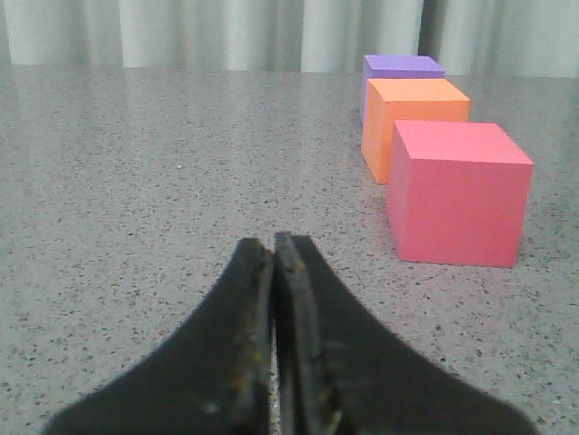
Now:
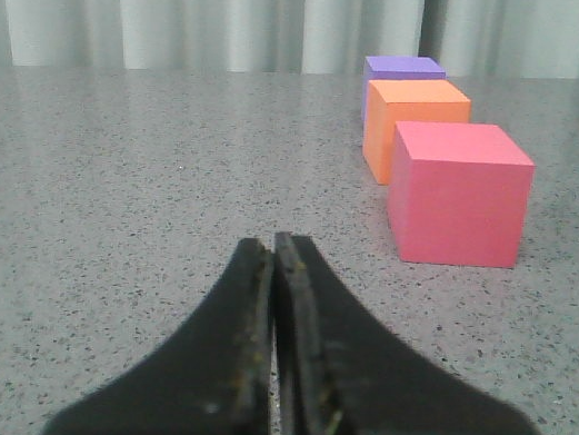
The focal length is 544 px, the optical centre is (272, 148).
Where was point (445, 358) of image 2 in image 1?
[443, 358]
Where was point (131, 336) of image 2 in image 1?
[129, 336]
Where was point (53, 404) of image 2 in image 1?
[50, 405]
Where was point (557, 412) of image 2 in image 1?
[556, 412]
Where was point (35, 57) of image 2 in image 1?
[33, 56]
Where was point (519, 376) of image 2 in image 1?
[518, 376]
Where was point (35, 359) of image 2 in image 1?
[32, 360]
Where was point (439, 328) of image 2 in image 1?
[438, 328]
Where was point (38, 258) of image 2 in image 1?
[35, 258]
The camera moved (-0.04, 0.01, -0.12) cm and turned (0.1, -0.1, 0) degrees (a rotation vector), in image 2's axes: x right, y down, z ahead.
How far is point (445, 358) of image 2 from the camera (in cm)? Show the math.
Match in image 1: (443, 358)
Lens distortion: small
Corrected for the turn = (443, 358) rotated by (-0.1, 0.1, 0) degrees = (444, 359)
Shift in x = 444 - 445 = -1 px, too small to triangulate
Depth ≈ 23.0 cm
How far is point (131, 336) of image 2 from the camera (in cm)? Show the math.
Match in image 1: (129, 336)
Lens distortion: small
Corrected for the turn = (129, 336) rotated by (-0.1, 0.1, 0) degrees = (130, 337)
Shift in x = 130 - 131 = -1 px, too small to triangulate
Depth ≈ 23.9 cm
